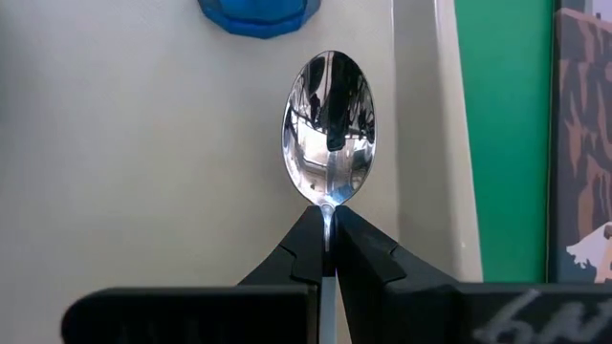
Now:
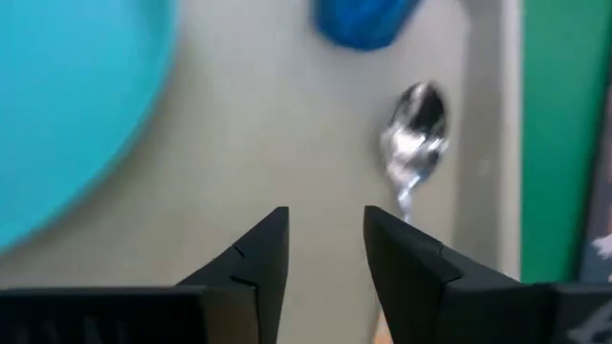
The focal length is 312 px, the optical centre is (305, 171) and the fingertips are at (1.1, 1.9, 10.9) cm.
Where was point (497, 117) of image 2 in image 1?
[436, 103]
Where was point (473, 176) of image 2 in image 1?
[415, 179]
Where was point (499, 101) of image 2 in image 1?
[437, 78]
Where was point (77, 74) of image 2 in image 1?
out of view
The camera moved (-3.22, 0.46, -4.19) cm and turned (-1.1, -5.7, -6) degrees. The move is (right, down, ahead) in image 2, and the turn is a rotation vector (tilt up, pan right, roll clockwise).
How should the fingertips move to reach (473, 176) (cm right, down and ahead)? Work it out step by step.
In image 1: (415, 179)
Lens distortion: small
Without the rotation = (415, 179) rotated by (1.1, 5.7, 6) degrees = (450, 187)
Parallax in x = 450 - 473 = -23 px
Pixels from centre = 450 - 305 = 145 px
Depth = (focal length * move right - pixels from centre * move ahead) / parallax = (312 * (-3.22) - 145 * (-4.19)) / (-23) = (-1004.64 - (-607.55)) / (-23) = -397.09 / (-23) = 17.3 cm
Right of the camera ~ 9.5 cm
Down from the camera ~ 0.2 cm
Offset = (right, down, depth) - fingertips = (9.5, 0.2, 17.3) - (1.1, 1.9, 10.9) = (8.4, -1.7, 6.4) cm
If I closed now, would that point be between the fingertips? no
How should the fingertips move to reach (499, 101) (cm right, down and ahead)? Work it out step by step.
In image 1: (437, 78)
Lens distortion: small, but the shift is too small to rely on once the turn is undone
Estimated depth ~ 16.2 cm
Right of the camera = (x - centre x) * depth / focal length = (499 - 305) * 16.2 / 312 = 10.1 cm
Down from the camera = (y - centre y) * depth / focal length = (101 - 171) * 16.2 / 312 = -3.6 cm
Offset = (right, down, depth) - fingertips = (10.1, -3.6, 16.2) - (1.1, 1.9, 10.9) = (9.0, -5.5, 5.3) cm
If I closed now, would that point be between the fingertips? no
